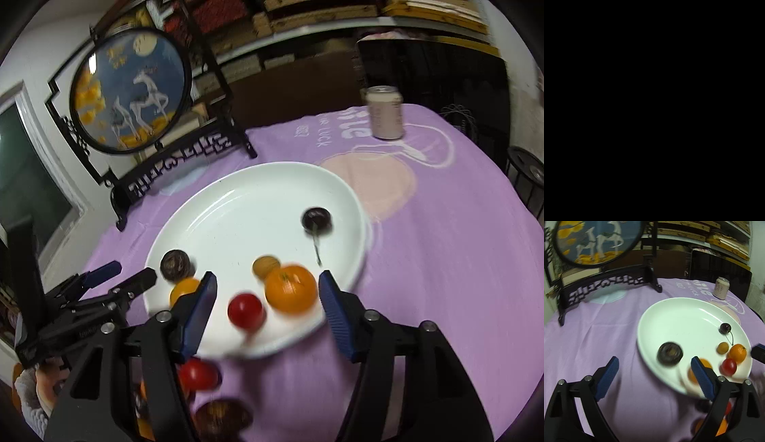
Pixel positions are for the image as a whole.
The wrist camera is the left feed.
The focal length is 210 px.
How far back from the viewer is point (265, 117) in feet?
3.332

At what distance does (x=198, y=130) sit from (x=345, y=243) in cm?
39.8

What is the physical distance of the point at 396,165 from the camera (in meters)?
0.249

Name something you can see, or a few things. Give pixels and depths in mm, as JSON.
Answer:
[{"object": "dark round fruit", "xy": [175, 264], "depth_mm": 219}, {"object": "red tomato", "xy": [246, 311], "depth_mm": 151}, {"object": "white plate", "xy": [238, 211], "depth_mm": 287}, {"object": "stand", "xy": [129, 92], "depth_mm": 308}, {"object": "pink drink can", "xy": [386, 112], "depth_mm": 269}, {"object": "dark cherry", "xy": [317, 220], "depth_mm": 198}]

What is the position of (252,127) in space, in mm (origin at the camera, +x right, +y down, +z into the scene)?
(-95, -516, 1070)

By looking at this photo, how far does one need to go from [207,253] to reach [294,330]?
15.7 cm

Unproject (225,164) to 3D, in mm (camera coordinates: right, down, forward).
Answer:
(-97, -129, 448)

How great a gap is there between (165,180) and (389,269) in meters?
0.518

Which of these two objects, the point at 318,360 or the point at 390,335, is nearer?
the point at 390,335

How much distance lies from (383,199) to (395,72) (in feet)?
10.361

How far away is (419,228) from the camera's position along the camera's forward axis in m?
0.172

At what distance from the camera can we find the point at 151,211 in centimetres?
42.1

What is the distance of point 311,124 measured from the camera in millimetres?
445

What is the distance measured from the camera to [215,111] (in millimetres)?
403

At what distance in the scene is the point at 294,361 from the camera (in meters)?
0.137

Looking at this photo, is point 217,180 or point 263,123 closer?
point 217,180

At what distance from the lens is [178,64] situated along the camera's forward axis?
31.0 cm

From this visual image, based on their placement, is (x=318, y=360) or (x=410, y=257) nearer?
(x=318, y=360)
